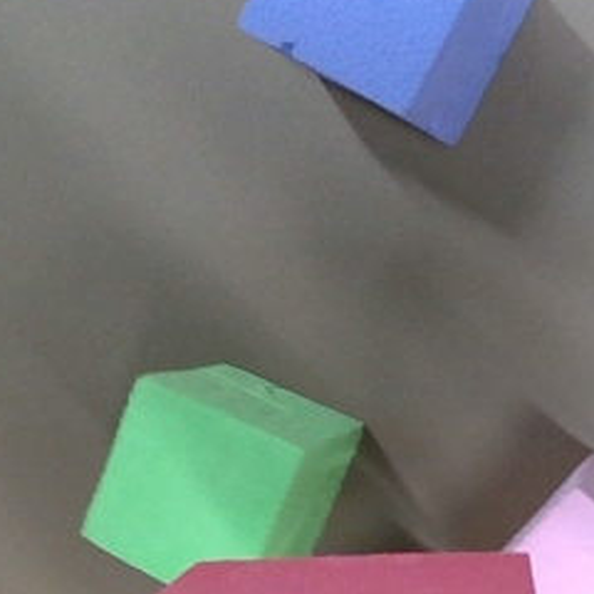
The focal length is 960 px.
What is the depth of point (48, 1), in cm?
35.7
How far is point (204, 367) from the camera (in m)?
0.36
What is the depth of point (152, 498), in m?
0.30
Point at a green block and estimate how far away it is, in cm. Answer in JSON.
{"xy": [223, 466], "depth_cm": 29.5}
